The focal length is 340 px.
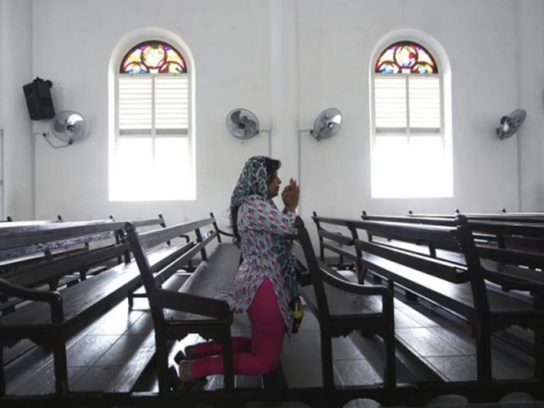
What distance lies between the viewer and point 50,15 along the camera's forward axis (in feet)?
20.1

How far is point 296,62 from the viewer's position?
6261mm

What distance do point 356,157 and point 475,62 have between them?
3.05 metres

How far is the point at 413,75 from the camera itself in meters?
6.82

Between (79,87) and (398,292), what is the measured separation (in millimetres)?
6302

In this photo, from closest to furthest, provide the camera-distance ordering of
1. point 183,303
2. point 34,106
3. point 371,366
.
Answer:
1. point 183,303
2. point 371,366
3. point 34,106

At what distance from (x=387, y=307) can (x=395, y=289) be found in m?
2.37

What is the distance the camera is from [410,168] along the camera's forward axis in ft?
22.4

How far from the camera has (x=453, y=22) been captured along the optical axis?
21.9ft

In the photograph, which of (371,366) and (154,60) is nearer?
(371,366)

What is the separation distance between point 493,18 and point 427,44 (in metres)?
1.31

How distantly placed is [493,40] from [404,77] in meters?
1.80

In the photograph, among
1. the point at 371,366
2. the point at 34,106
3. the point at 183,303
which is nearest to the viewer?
the point at 183,303

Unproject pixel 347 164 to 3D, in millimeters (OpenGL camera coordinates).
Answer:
(1426, 746, -6419)

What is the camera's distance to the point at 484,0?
6.71 metres

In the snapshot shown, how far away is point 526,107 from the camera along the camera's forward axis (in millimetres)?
6562

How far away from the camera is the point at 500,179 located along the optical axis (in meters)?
6.61

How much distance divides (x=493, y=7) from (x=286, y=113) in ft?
15.4

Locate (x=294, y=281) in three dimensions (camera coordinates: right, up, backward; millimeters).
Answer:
(109, -387, -1704)

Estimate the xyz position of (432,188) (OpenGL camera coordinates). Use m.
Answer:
(3.20, 0.30, -6.82)

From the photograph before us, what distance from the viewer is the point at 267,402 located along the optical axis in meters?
1.71
